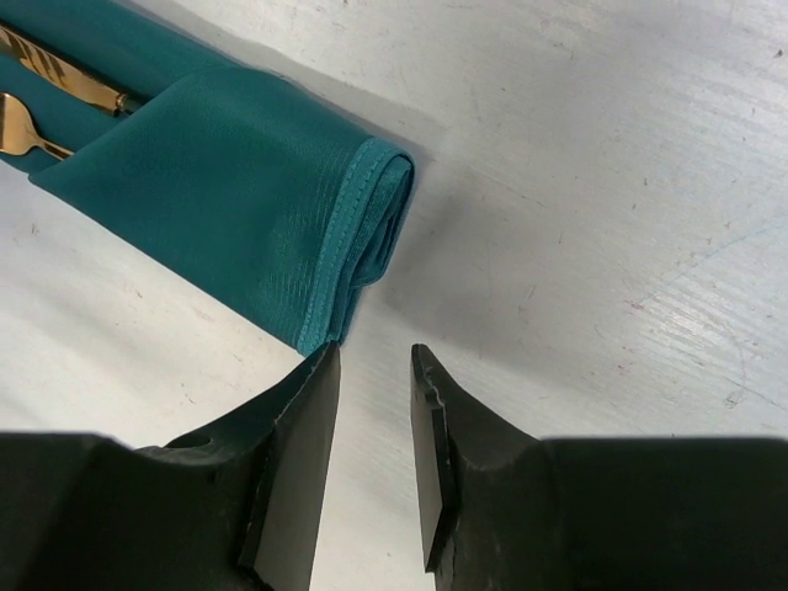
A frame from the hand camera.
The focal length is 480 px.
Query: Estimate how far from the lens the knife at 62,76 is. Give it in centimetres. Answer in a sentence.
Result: The depth is 16.7 centimeters.
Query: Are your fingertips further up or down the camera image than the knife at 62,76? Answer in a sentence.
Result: The fingertips are further down in the camera image.
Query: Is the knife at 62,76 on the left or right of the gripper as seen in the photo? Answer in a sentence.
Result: I'd say left.
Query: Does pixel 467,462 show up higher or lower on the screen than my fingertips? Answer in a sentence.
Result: Pixel 467,462 is lower in the photo.
